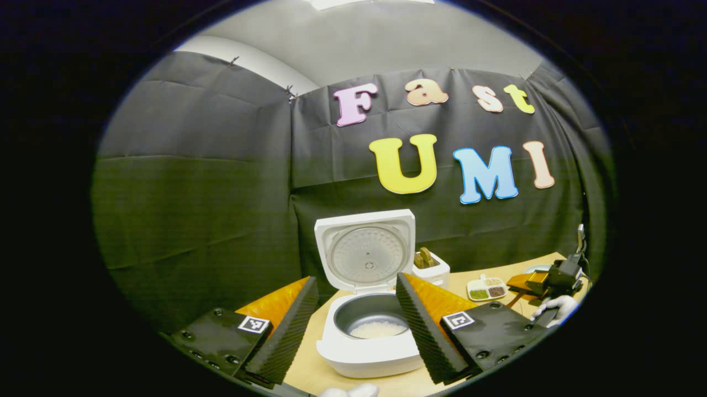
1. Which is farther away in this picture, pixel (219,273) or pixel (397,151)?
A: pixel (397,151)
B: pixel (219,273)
A: pixel (397,151)
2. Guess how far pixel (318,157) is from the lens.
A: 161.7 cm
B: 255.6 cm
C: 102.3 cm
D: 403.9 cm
C: 102.3 cm
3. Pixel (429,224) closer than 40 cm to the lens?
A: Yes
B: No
B: No
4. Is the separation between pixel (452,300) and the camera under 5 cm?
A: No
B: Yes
A: No
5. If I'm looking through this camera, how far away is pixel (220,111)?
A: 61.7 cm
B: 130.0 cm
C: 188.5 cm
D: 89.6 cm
A: 61.7 cm
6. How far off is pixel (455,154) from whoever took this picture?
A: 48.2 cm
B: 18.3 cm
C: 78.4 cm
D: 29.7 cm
C: 78.4 cm
